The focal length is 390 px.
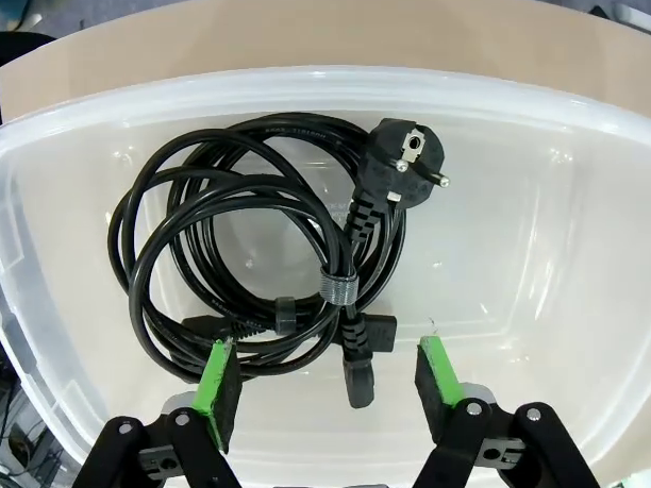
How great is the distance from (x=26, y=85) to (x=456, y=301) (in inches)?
13.25

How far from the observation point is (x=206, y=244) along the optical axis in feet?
0.65

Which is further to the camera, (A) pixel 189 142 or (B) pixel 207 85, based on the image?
(A) pixel 189 142

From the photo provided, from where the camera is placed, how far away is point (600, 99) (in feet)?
0.63

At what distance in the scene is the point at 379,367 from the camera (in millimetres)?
262

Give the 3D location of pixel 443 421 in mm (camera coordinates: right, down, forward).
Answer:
(35, 53, 104)

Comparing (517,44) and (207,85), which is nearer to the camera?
(207,85)

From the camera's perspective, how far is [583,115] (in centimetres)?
9.8

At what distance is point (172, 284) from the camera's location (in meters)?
0.23

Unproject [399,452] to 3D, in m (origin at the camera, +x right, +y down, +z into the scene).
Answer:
(0.045, 0.126, 0.208)

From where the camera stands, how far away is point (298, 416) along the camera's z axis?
234 mm

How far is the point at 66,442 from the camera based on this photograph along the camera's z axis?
0.17 metres

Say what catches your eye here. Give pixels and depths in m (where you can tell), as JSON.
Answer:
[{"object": "clear plastic bin", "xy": [543, 237]}, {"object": "round power plug", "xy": [406, 164], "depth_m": 0.149}, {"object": "coiled black cable", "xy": [256, 249]}]

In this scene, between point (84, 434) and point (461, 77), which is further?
point (84, 434)

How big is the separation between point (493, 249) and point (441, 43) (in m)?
0.13

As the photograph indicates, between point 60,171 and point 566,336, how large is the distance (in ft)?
1.04

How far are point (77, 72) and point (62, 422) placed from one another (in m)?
0.21

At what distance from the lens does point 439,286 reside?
24.2 cm
